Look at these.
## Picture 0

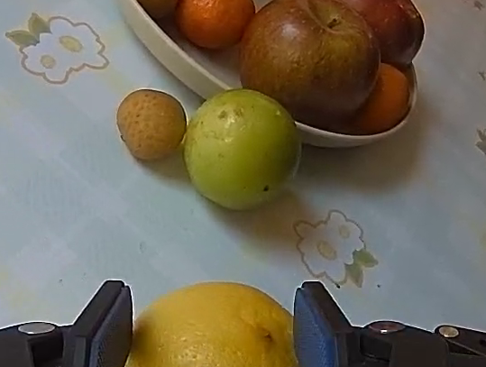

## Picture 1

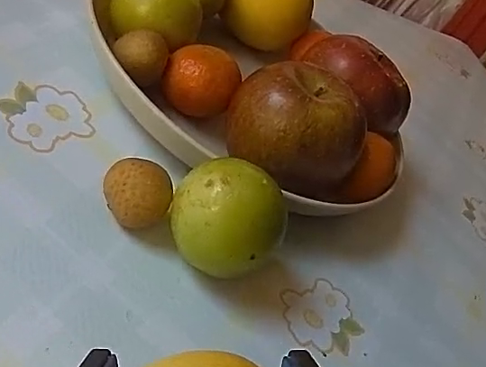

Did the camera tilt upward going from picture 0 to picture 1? yes
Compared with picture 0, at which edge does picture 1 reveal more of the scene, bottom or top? top
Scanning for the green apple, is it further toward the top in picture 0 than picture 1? yes
